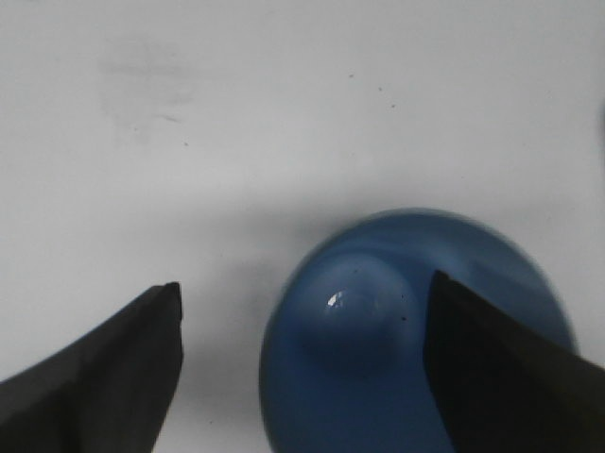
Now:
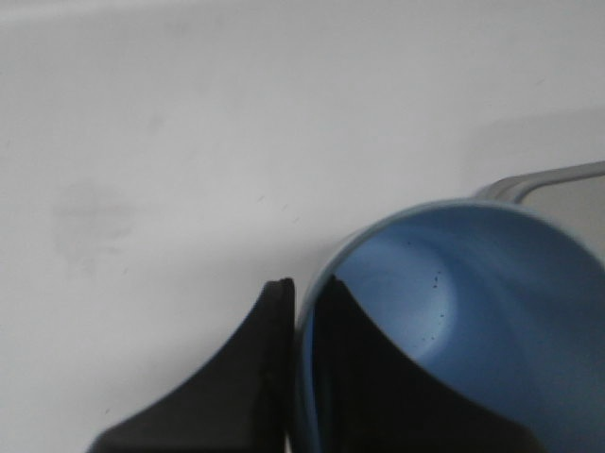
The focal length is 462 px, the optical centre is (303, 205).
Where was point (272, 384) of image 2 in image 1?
on the gripper
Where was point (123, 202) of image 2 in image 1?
[184, 62]
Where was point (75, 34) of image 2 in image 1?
out of view
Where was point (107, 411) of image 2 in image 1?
hidden
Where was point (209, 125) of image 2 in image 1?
out of view
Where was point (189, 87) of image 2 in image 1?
out of view
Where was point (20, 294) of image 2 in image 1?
[58, 157]
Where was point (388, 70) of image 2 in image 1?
out of view
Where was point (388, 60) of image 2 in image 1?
out of view
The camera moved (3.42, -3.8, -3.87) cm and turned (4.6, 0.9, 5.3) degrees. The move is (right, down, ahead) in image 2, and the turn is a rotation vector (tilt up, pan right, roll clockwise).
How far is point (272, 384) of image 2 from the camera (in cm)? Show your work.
Same point in image 1: it moves with the camera, so can't triangulate
Estimated depth ≈ 7.4 cm
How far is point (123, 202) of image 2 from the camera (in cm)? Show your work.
Same point in image 1: (184, 62)
Lens distortion: small
Corrected for the turn = (184, 62) rotated by (-4.6, -0.9, -5.3) degrees = (168, 113)
Shift in y = 113 - 202 = -89 px
Pixels from centre = 113 - 205 = -92 px
Depth = (focal length · move down - pixels from centre · move ahead) / shift = (462 · (-3.8) - (-92) · (-3.87)) / (-89) = (-1755.6 - 356.04) / (-89) = -2111.64 / (-89) = 23.7 cm
